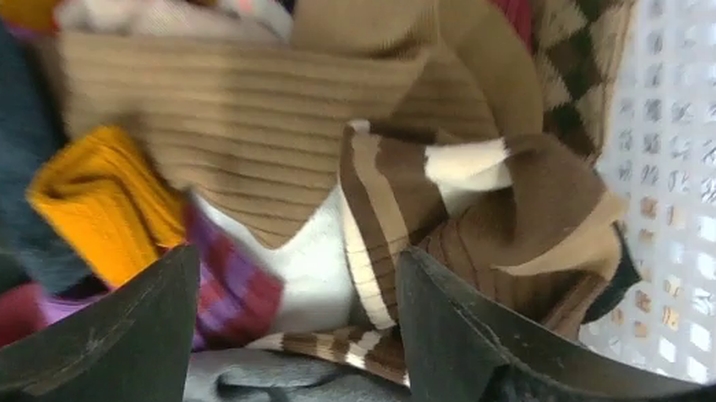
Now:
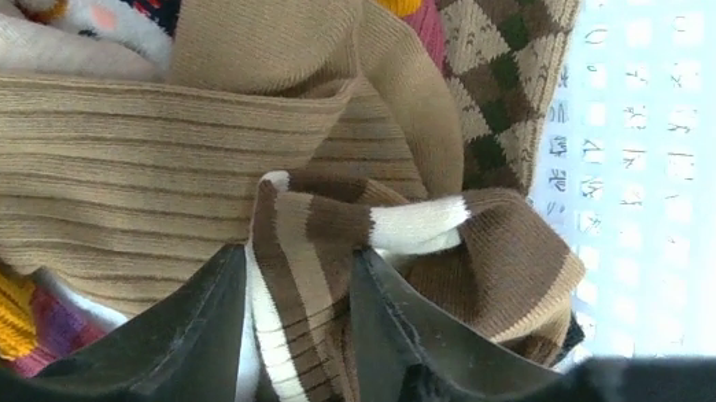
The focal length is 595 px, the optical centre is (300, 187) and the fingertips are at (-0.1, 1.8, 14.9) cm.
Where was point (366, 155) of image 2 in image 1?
[449, 112]
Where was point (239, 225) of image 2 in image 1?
[334, 160]
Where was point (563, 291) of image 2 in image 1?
[601, 223]
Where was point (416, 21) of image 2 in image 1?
[501, 0]
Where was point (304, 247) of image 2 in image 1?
[379, 180]
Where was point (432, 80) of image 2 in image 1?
[513, 50]
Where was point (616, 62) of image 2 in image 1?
[668, 27]
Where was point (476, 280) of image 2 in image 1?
[516, 209]
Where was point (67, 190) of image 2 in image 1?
[210, 127]
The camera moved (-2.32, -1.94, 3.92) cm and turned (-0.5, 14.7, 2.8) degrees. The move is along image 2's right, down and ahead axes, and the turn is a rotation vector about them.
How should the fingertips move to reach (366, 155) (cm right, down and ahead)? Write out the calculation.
Same point in image 1: (449, 112)
Lens distortion: small
Corrected for the turn = (449, 112) rotated by (0.5, -14.7, -2.8) degrees = (290, 106)
Shift in x = 290 - 366 = -76 px
Pixels from centre = 290 - 300 = -10 px
Depth = (focal length × move right - pixels from centre × move ahead) / shift = (595 × (-2.32) - (-10) × 3.92) / (-76) = (-1380.4 - (-39.2)) / (-76) = -1341.2 / (-76) = 17.6 cm
Right of the camera = (x - centre x) × depth / focal length = (366 - 300) × 17.6 / 595 = 2.0 cm
Down from the camera = (y - centre y) × depth / focal length = (155 - 187) × 17.6 / 595 = -0.9 cm
Offset = (right, down, depth) - fingertips = (2.0, -0.9, 17.6) - (-0.1, 1.8, 14.9) = (2.1, -2.7, 2.7) cm
Would the fingertips close on that exact spot? no
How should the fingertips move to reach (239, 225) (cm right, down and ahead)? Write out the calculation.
Same point in image 1: (334, 160)
Lens distortion: small
Corrected for the turn = (334, 160) rotated by (0.5, -14.7, -2.8) degrees = (178, 156)
Shift in y = 156 - 225 = -69 px
Pixels from centre = 156 - 187 = -31 px
Depth = (focal length × move down - pixels from centre × move ahead) / shift = (595 × (-1.94) - (-31) × 3.92) / (-69) = (-1154.3 - (-121.52)) / (-69) = -1032.78 / (-69) = 15.0 cm
Right of the camera = (x - centre x) × depth / focal length = (239 - 300) × 15.0 / 595 = -1.5 cm
Down from the camera = (y - centre y) × depth / focal length = (225 - 187) × 15.0 / 595 = 1.0 cm
Offset = (right, down, depth) - fingertips = (-1.5, 1.0, 15.0) - (-0.1, 1.8, 14.9) = (-1.4, -0.8, 0.1) cm
Would the fingertips close on that exact spot? maybe
